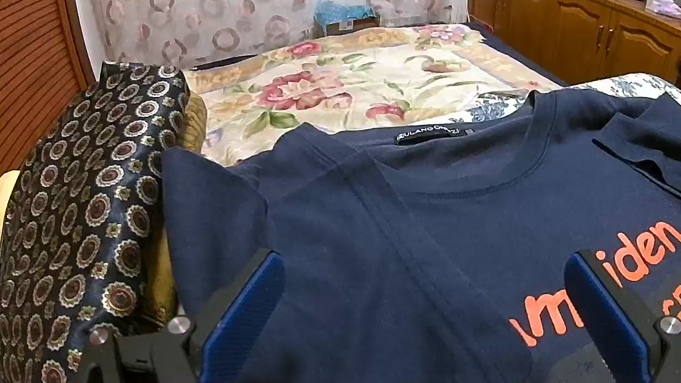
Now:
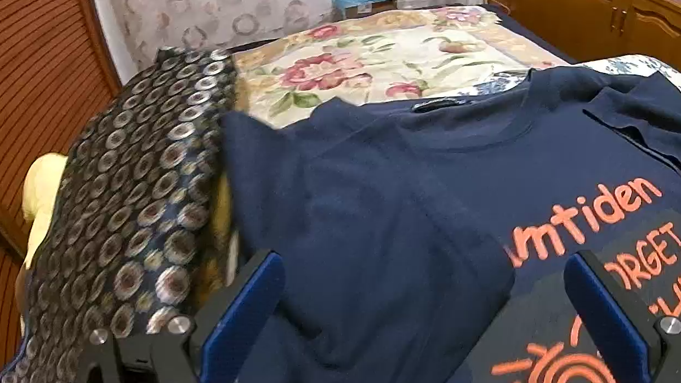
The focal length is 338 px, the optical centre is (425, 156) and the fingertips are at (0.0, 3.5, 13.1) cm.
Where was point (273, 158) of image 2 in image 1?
[223, 209]
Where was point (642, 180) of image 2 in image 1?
[664, 224]
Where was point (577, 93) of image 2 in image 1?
[586, 121]
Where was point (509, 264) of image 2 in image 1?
[523, 350]
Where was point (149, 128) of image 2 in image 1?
[81, 166]
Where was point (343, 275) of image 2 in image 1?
[314, 364]
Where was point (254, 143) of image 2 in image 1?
[197, 192]
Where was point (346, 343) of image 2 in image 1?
out of view
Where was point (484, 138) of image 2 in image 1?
[483, 178]
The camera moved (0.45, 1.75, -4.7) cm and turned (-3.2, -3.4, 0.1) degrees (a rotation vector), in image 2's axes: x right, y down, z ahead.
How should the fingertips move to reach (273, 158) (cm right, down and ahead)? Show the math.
Match in image 1: (223, 209)
Lens distortion: too large to triangulate
Depth by eye ≈ 20.4 cm
Right of the camera ≈ -9.9 cm
Down from the camera ≈ 0.1 cm
Offset = (right, down, depth) - fingertips = (-9.9, 0.1, 20.4) - (0.0, 3.5, 13.1) = (-9.9, -3.4, 7.3) cm
Between the fingers? no
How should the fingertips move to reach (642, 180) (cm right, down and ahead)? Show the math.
Match in image 1: (664, 224)
Lens distortion: too large to triangulate
Depth by eye ≈ 22.8 cm
Right of the camera ≈ 17.3 cm
Down from the camera ≈ 1.9 cm
Offset = (right, down, depth) - fingertips = (17.3, 1.9, 22.8) - (0.0, 3.5, 13.1) = (17.3, -1.6, 9.7) cm
Between the fingers? no
